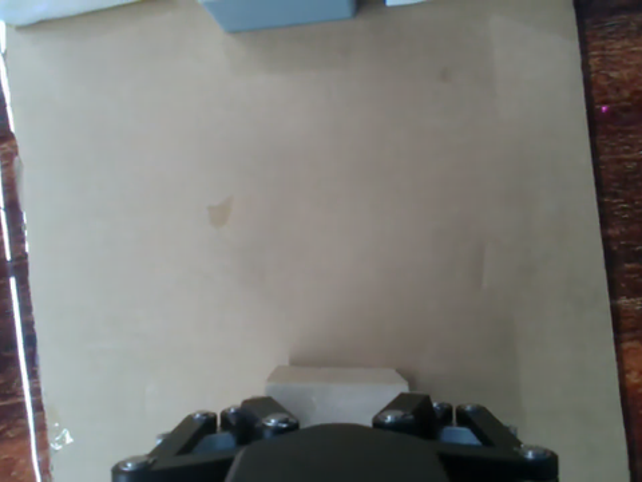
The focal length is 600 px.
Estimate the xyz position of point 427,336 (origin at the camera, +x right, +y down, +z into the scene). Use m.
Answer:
(0.053, 0.048, 0.299)

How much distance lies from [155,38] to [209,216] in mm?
96

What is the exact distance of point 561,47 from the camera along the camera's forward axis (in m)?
0.293

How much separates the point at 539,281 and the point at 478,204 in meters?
0.049

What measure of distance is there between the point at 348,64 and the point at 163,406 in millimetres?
198

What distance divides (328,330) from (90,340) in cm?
12.4

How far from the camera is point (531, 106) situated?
0.968ft

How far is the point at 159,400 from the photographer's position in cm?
31.5

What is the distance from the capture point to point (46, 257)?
0.324m

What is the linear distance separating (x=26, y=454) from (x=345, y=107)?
24.6 centimetres

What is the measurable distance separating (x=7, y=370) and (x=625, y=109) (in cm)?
34.4

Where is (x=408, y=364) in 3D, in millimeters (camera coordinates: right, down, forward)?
(44, 62, 300)

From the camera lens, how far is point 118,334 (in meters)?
0.318

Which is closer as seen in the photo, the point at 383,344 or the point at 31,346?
the point at 383,344

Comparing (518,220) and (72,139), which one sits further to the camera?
(72,139)

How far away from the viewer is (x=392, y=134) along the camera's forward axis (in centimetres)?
30.2

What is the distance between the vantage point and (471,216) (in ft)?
0.976

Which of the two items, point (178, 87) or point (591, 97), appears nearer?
point (591, 97)

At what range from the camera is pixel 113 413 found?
318 millimetres

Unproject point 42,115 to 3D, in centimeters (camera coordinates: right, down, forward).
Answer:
(-14.6, -6.6, 32.5)

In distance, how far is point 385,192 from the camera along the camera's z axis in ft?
0.992
